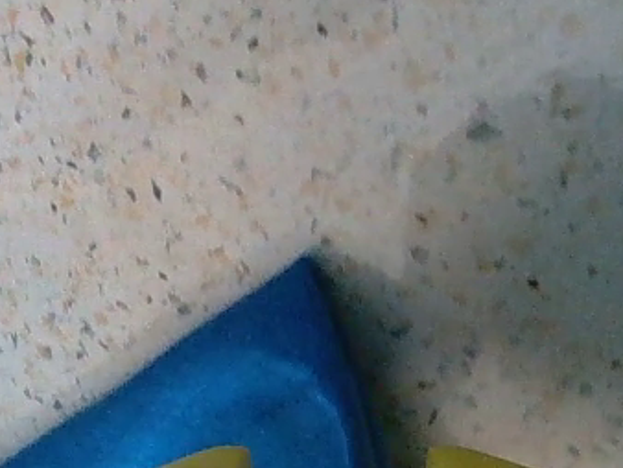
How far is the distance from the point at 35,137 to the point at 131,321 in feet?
0.12

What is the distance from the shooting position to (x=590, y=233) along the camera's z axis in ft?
0.29

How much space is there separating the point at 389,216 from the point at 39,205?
0.235 ft

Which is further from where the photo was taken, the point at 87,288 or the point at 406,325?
the point at 87,288

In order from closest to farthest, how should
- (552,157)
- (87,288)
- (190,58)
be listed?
(552,157)
(190,58)
(87,288)

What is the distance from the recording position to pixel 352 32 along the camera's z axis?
9.5cm

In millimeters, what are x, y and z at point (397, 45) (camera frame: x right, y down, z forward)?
(11, -25, 93)

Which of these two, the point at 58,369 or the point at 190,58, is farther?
the point at 58,369

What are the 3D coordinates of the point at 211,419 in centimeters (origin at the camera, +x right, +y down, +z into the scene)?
(-1.7, 3.2, 12.6)

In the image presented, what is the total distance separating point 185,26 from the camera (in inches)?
4.22

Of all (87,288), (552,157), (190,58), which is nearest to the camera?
(552,157)

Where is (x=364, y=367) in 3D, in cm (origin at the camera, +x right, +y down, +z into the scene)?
(0.8, 2.1, 11.4)

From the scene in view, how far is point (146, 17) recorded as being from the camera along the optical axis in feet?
0.36

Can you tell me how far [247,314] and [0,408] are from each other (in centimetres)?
8.4

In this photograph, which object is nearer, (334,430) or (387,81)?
(387,81)

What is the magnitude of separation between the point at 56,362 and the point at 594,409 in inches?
4.20

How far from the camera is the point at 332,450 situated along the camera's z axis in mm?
118

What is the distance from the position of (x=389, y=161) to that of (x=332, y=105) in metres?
0.01

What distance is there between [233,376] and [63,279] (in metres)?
0.04

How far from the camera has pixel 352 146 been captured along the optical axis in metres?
0.10

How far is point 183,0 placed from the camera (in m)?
0.11

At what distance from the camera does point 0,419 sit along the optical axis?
6.71 inches

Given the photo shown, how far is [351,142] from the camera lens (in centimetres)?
10.1
